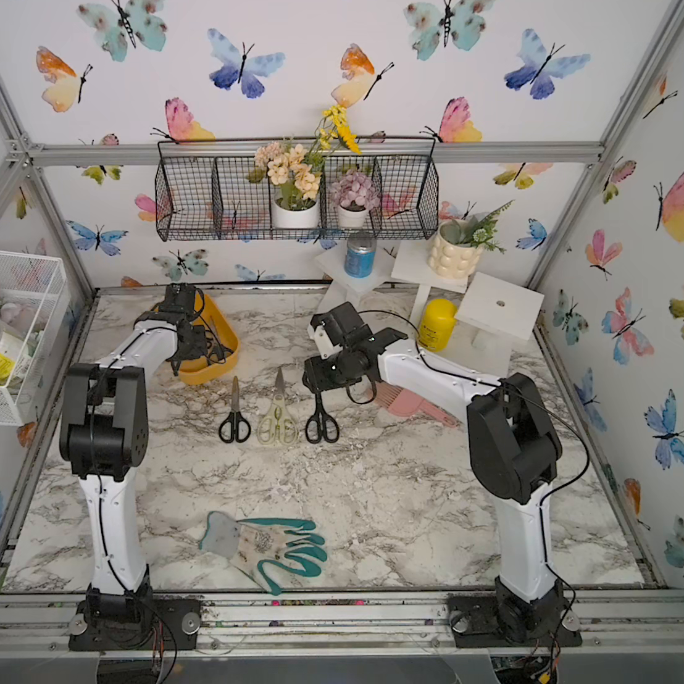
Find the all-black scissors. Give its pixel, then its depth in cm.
(319, 426), 98.3 cm
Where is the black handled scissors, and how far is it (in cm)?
(236, 426), 98.3 cm
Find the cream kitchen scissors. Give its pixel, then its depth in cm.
(278, 423), 98.3 cm
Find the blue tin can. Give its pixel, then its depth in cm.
(361, 250), 98.6 cm
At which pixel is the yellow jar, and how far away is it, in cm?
(436, 330), 103.7 cm
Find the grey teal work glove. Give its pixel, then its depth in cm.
(252, 544), 82.1 cm
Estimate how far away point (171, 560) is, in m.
0.823
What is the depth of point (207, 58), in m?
0.846
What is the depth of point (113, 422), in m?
0.566
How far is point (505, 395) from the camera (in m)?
0.575
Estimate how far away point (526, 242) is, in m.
1.165
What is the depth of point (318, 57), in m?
0.849
